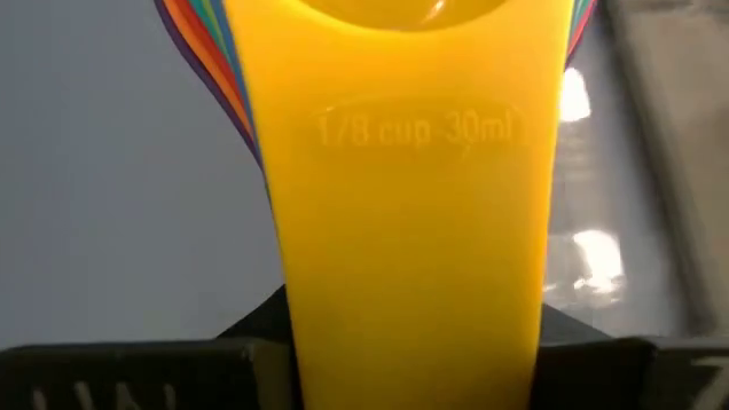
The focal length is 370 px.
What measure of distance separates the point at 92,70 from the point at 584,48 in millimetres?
391

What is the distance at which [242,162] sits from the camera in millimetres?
238

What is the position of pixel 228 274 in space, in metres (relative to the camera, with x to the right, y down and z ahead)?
(-0.080, 0.041, 0.219)

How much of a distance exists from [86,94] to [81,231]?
86 mm

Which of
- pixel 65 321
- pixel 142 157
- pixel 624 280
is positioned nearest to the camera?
pixel 65 321

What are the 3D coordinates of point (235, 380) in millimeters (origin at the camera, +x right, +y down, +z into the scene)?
(-12, 17, 36)

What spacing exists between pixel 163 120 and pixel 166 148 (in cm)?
1.9

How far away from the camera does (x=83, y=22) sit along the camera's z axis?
236 millimetres

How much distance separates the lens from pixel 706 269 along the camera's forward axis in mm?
289

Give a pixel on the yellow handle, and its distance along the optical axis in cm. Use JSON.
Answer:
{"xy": [415, 217], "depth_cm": 5.4}

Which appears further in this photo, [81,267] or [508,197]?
[81,267]

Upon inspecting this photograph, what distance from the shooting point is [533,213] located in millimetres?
56

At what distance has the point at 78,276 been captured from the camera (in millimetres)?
200

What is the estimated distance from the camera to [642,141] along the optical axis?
327 millimetres

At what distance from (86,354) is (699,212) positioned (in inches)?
15.20

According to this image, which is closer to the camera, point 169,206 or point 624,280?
point 169,206

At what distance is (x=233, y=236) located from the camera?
0.738ft

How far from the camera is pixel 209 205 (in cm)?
22.6
